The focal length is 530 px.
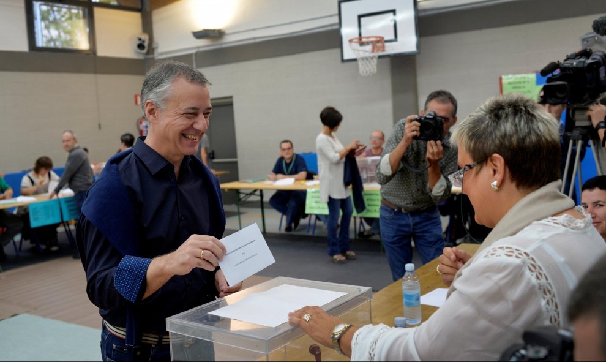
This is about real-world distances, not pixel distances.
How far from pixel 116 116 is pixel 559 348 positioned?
1144 centimetres

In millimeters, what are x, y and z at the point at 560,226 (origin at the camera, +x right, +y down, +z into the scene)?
(530, 93, 1092)

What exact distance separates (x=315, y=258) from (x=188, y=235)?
447 cm

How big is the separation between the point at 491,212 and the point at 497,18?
7.23m

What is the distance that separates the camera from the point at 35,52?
32.1 feet

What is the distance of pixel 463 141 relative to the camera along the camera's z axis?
1.27 m

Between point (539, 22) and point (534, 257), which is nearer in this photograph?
point (534, 257)

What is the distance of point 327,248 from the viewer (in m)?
6.46

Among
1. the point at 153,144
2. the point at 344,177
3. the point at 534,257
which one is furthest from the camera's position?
the point at 344,177

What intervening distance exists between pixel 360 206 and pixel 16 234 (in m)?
4.31

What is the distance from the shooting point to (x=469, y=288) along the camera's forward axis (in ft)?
3.29

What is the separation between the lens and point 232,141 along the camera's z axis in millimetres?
10750

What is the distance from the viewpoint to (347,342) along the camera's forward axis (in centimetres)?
120

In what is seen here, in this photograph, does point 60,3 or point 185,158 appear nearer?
point 185,158

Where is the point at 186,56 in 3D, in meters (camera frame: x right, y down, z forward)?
(-2.42, -2.59, 10.99)

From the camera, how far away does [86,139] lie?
1058cm

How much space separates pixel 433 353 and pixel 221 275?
2.54ft

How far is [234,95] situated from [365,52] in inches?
130

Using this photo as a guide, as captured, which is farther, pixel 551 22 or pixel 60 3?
pixel 60 3

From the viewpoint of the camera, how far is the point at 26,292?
4.77 metres

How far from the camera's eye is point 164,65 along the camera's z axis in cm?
153

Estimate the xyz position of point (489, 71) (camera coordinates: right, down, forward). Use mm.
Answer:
(2732, -1597, 7770)

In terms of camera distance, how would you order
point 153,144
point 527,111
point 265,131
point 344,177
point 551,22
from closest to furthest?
point 527,111 < point 153,144 < point 344,177 < point 551,22 < point 265,131
